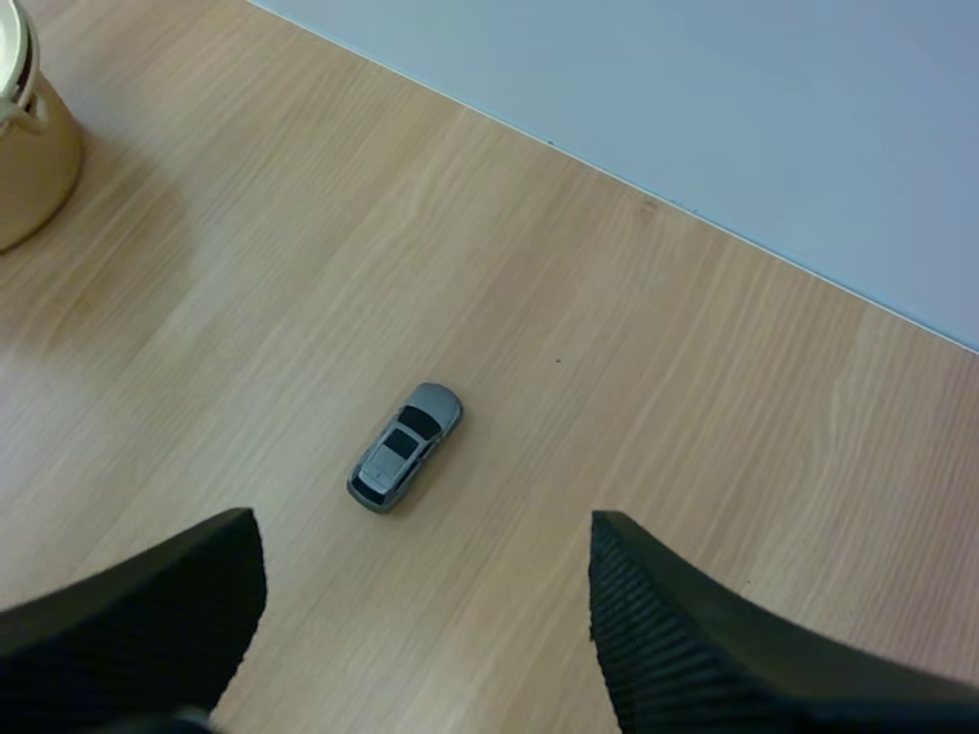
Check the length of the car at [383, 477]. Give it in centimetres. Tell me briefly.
The longest side of the car at [383, 477] is approximately 6.8 centimetres.

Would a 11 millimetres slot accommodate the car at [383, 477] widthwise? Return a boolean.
false

